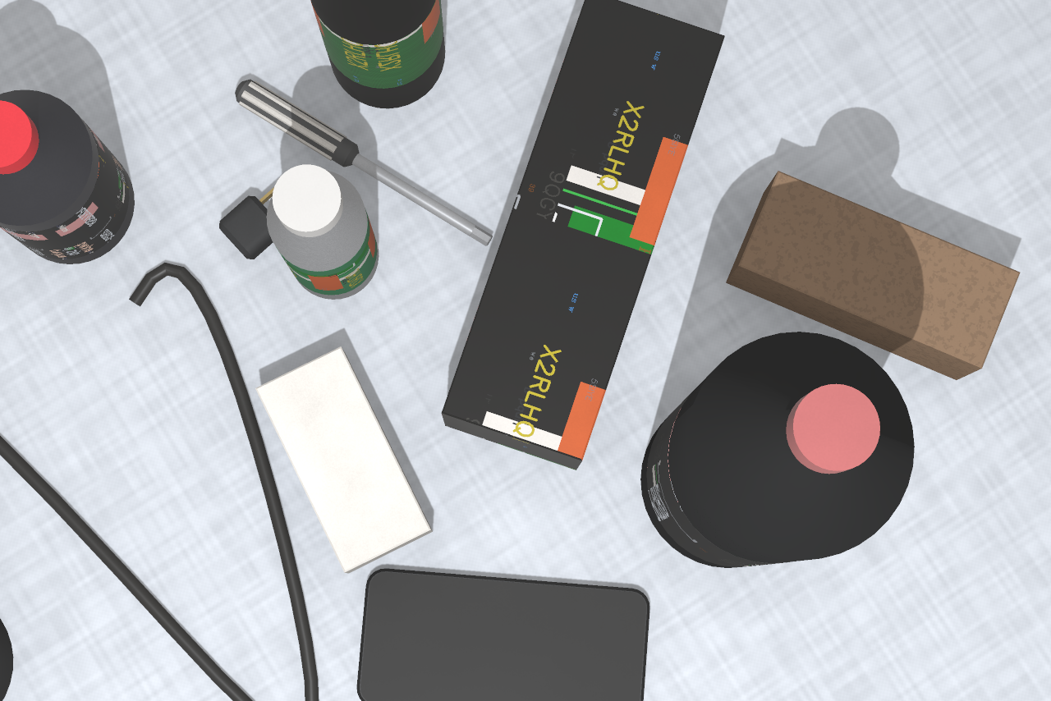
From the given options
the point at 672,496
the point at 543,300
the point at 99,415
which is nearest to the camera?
the point at 672,496

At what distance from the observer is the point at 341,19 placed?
33.18 inches

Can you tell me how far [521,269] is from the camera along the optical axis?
902 millimetres

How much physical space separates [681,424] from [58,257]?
357 mm

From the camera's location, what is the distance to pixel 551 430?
893mm

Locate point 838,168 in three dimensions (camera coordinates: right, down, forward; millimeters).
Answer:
(162, -94, 982)

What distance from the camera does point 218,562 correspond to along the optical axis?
3.124 ft

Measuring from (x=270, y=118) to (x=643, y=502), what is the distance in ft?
0.894

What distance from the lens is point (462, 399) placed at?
89.4 cm

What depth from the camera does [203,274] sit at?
3.184 ft

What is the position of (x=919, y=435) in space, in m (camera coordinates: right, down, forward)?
(0.200, 0.043, 0.966)

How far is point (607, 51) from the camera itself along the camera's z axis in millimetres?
917

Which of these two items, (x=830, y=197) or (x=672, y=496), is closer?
(x=672, y=496)

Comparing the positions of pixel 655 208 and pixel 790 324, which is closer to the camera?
pixel 655 208

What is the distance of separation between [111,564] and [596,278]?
28.1cm

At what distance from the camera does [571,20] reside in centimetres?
99.0

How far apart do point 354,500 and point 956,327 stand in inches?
11.96
